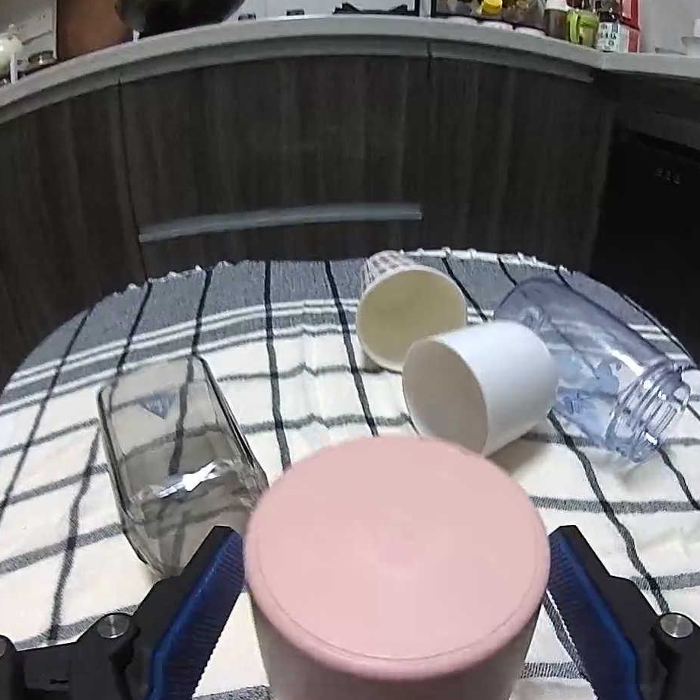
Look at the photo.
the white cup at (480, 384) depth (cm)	21
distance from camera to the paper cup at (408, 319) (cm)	30
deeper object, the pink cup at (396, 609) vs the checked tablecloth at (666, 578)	checked tablecloth
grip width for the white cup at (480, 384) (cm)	9
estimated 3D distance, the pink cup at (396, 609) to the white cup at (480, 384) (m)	0.15
